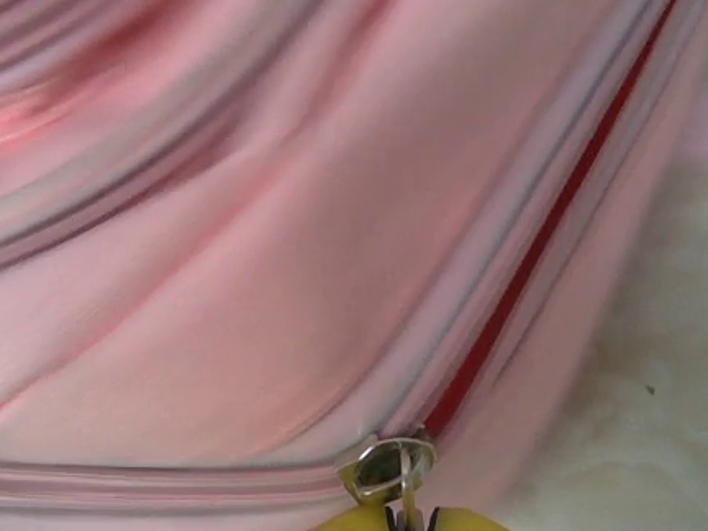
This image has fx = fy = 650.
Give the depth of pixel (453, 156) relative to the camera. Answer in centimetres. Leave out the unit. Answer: 17.4
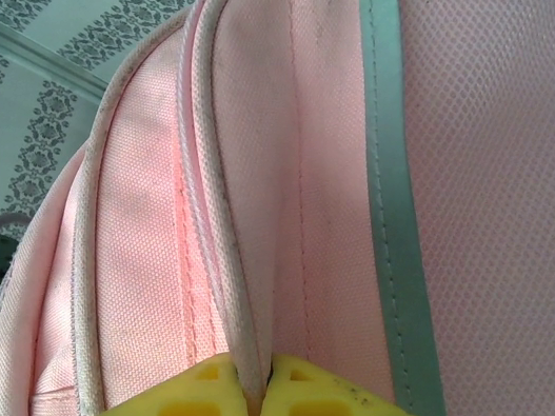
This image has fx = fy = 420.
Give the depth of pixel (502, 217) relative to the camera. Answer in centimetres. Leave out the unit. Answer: 10.6
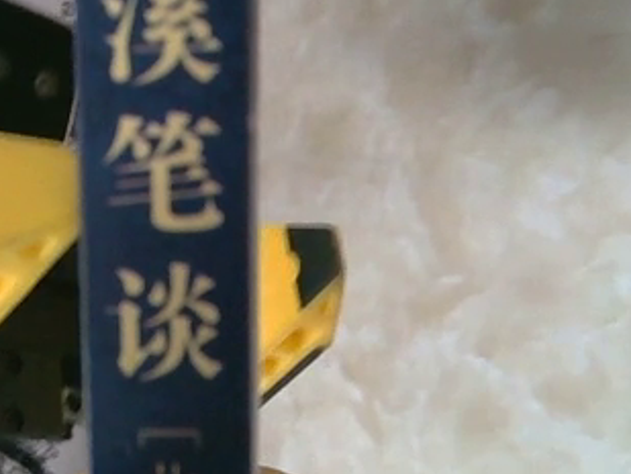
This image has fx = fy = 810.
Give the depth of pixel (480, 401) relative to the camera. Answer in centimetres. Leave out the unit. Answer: 36.0
